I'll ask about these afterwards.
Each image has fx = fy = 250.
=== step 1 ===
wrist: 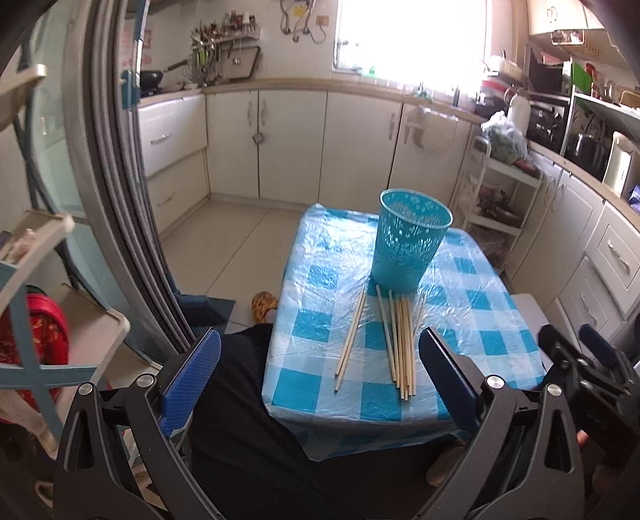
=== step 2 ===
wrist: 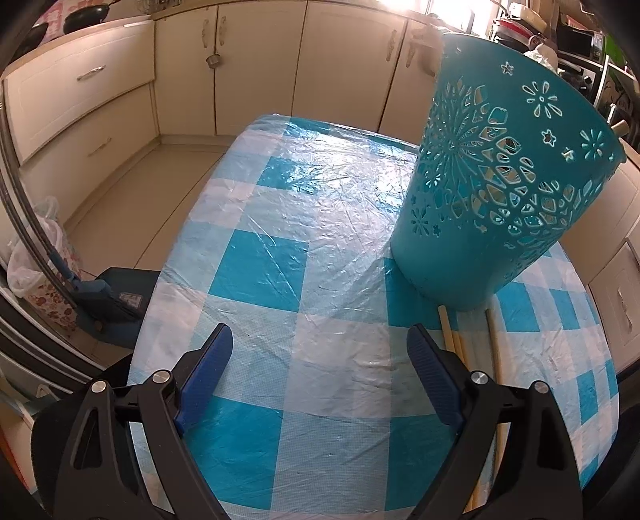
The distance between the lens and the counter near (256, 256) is 158 mm.
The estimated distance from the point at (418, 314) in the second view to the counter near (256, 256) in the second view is 113 mm.
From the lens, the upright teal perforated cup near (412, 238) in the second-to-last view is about 354 mm away.
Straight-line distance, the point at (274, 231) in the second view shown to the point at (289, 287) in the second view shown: 48 mm.
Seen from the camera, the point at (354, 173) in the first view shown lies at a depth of 1239 mm.
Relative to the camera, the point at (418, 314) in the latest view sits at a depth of 150 mm.
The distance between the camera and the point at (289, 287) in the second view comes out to 148 mm.
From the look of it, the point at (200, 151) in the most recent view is 1024 mm from the camera.
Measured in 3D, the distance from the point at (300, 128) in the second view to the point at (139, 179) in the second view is 985 mm.
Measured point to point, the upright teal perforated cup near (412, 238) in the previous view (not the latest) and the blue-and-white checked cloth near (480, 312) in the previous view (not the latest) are 233 mm apart.
